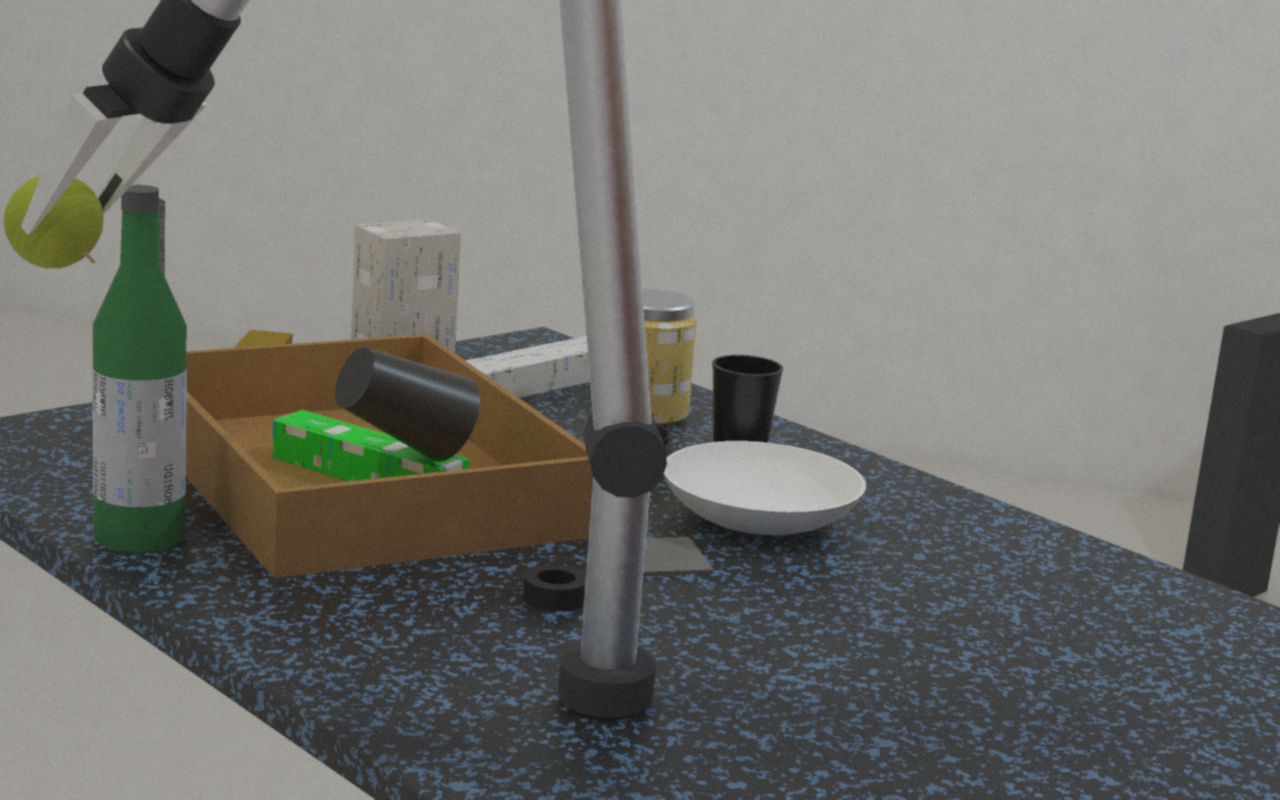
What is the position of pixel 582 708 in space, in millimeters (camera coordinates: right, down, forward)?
(-41, 222, 1450)

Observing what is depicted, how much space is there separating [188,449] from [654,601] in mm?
478

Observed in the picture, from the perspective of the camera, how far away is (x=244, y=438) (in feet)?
6.442

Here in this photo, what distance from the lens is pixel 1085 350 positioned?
466.9 cm

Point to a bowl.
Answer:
(763, 486)

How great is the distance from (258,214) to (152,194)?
3642 millimetres

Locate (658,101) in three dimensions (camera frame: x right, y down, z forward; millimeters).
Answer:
(44, -713, 4807)

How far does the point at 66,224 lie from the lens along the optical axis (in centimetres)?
130.3

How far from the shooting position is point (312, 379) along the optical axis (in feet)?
6.713

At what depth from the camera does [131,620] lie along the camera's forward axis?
1.598 m

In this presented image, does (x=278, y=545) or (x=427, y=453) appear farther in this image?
(x=427, y=453)

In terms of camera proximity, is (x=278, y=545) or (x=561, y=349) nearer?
(x=278, y=545)

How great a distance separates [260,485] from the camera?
65.51 inches

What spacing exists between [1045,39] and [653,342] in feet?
8.863

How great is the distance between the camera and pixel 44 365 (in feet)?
16.482

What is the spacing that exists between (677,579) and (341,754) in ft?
1.339

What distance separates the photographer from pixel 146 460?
166.0 cm

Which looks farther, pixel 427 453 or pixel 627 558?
pixel 427 453

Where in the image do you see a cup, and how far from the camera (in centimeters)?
[409, 401], 176.3 centimeters
